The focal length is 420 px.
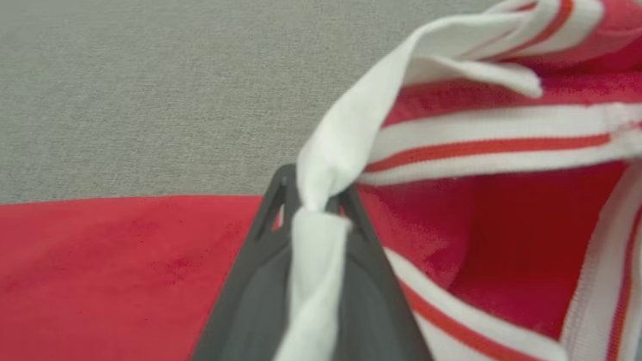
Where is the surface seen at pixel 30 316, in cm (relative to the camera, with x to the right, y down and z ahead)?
(-13.3, 6.3, 19.0)

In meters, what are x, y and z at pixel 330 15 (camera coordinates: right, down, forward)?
(0.008, -0.128, 0.320)

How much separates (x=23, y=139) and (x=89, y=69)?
7.2 centimetres

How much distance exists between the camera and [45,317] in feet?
0.624

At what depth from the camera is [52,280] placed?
20.1cm

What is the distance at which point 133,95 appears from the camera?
0.917 feet

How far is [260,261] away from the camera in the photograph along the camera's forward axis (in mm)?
77

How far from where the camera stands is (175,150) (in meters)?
0.247

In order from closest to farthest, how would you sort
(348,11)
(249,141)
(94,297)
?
(94,297) → (249,141) → (348,11)

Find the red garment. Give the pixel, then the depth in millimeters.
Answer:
(47, 264), 203 millimeters

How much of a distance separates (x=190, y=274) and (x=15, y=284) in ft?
0.285

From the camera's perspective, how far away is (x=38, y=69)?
1.033ft

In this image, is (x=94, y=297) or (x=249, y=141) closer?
(x=94, y=297)

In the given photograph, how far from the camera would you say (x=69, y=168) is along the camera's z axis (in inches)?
9.76

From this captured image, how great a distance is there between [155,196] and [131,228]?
2.0 centimetres

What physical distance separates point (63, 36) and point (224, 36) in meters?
0.154

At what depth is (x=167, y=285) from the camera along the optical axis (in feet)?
0.648

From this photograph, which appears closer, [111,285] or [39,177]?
[111,285]
